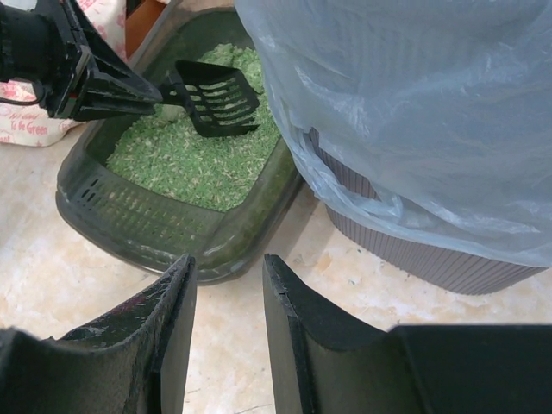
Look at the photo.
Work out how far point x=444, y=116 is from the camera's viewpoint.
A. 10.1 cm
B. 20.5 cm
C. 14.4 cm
C.
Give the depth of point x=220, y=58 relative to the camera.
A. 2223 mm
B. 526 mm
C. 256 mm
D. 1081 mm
B.
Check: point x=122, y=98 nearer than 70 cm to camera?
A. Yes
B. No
A.
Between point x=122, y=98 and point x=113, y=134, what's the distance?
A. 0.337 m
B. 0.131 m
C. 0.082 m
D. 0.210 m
B.
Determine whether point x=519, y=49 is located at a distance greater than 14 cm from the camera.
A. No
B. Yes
A.
